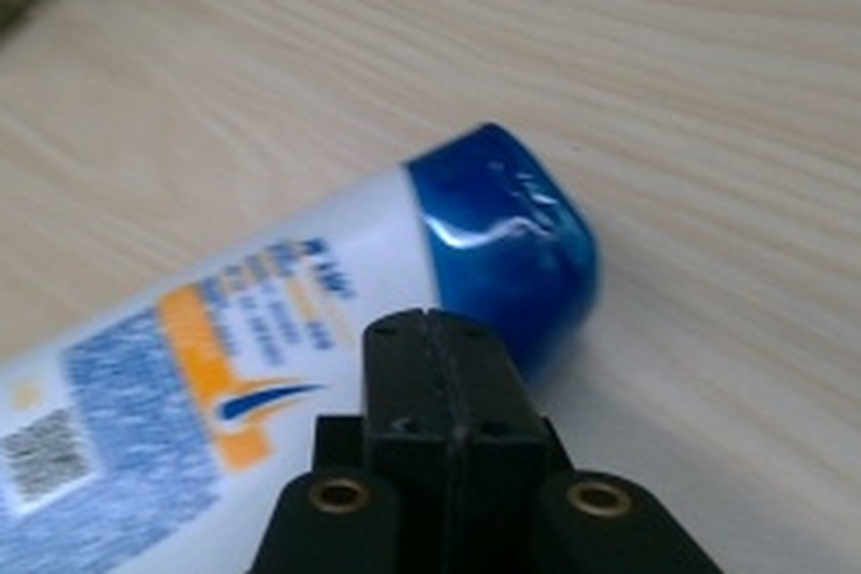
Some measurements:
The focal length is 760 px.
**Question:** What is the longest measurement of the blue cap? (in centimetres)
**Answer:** Estimated 4.1 cm.

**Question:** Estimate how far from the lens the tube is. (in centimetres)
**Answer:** 11.9 cm or so.

